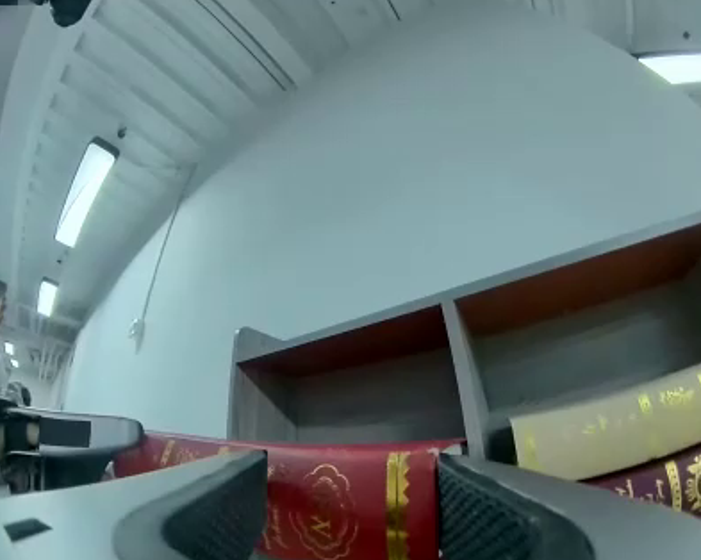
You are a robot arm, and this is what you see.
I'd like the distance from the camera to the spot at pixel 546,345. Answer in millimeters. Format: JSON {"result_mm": 277}
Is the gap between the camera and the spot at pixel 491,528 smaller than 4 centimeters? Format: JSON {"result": false}
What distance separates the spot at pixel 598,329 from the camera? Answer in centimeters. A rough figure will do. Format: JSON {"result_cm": 25}
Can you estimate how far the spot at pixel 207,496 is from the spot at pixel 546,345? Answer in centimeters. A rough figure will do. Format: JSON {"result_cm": 36}
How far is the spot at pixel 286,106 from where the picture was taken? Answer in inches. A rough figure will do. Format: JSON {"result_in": 47}
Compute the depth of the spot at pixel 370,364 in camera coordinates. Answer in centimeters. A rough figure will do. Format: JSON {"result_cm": 39}
